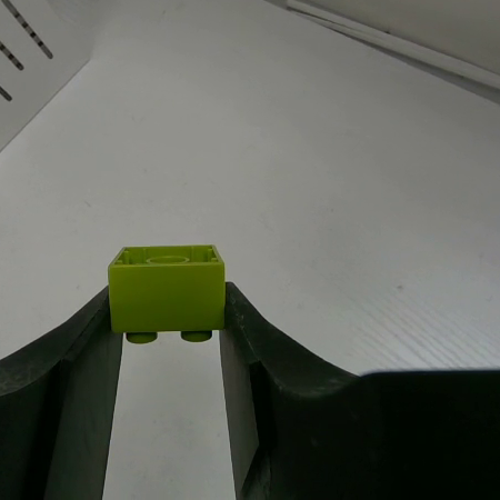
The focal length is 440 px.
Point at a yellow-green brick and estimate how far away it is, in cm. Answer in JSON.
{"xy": [166, 283], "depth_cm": 12.0}
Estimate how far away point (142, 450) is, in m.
0.33
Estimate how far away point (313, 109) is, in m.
0.38
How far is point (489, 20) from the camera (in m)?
0.33
